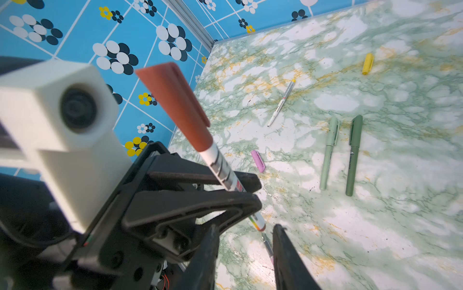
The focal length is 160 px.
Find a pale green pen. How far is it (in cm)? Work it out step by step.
Pixel: (331, 140)
Edge pixels: (324, 189), (335, 117)
Span in pixels = sqrt((335 - 324)^2 + (189 - 117)^2) = 73 px
True span: about 13.4 cm
Depth = focal length * true span / span in pixels = 160 * 13.4 / 73 = 29.4 cm
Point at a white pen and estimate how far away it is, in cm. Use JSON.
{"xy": [293, 82], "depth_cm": 41.0}
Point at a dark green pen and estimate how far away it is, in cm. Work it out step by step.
Pixel: (357, 122)
Edge pixels: (347, 195), (358, 115)
Span in pixels = sqrt((358 - 347)^2 + (195 - 115)^2) = 81 px
True span: about 13.8 cm
Depth = focal length * true span / span in pixels = 160 * 13.8 / 81 = 27.3 cm
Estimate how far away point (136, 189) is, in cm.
10.6
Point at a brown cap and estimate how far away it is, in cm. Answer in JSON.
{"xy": [163, 79], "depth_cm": 5.8}
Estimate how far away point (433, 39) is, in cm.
28.4
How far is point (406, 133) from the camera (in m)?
0.263
